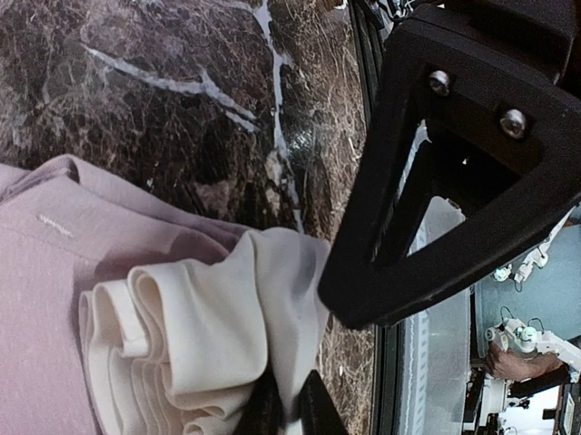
* **the pink cloth at (77, 226) L/R:** left
